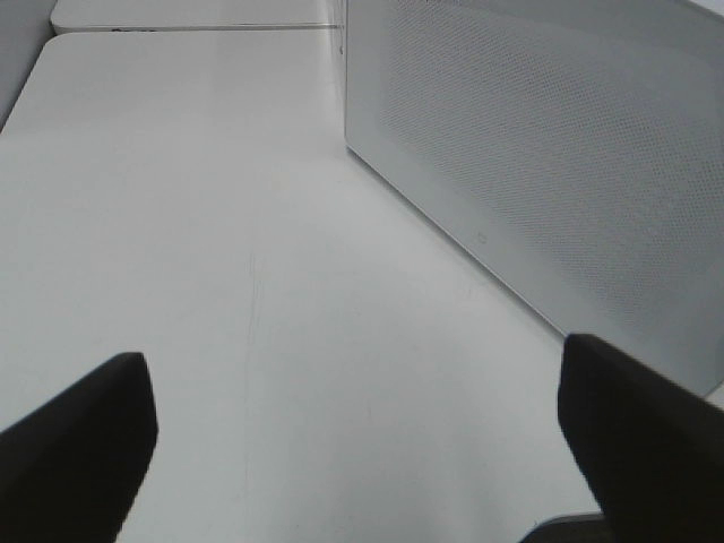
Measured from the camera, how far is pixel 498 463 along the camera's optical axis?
35.0cm

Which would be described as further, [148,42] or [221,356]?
[148,42]

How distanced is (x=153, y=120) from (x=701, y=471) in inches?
22.30

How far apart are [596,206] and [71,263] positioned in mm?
384

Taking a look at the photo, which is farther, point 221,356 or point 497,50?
point 221,356

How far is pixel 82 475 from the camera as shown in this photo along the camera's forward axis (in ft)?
0.302

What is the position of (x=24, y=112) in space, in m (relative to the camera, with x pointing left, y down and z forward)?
(0.335, -0.134, 0.564)

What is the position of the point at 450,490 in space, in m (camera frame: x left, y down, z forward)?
(-0.055, 0.147, 0.339)

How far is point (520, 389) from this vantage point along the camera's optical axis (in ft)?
1.253

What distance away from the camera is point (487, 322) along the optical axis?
16.33 inches

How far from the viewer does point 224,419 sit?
36.4cm

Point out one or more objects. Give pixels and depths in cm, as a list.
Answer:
- white perforated panel (543,148): 33.3 cm

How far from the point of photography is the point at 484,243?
1.398 feet

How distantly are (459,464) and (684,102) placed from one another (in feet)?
0.778

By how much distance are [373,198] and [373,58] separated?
121 millimetres

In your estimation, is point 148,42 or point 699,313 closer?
point 699,313

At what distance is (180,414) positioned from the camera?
36.6 cm

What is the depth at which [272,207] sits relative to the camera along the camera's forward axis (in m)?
0.486
